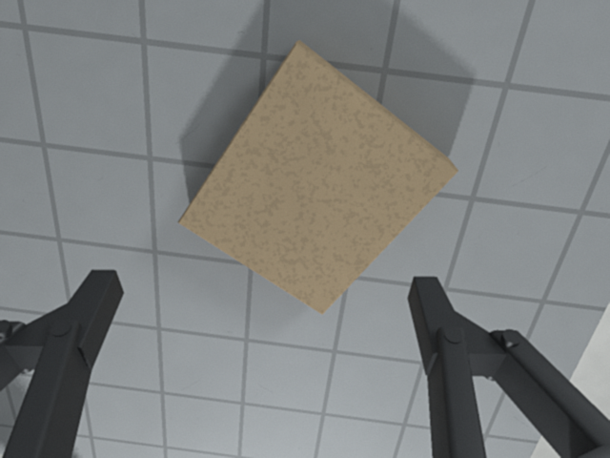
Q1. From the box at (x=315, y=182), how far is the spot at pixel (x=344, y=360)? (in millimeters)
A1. 129 millimeters

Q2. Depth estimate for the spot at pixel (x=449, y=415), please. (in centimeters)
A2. 9.5 centimeters

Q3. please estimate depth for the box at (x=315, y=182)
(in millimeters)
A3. 202 millimeters

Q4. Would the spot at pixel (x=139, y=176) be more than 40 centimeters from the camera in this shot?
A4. no

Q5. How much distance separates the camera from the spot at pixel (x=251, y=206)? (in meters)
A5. 0.209 meters

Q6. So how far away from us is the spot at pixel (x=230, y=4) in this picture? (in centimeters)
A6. 19.0 centimeters

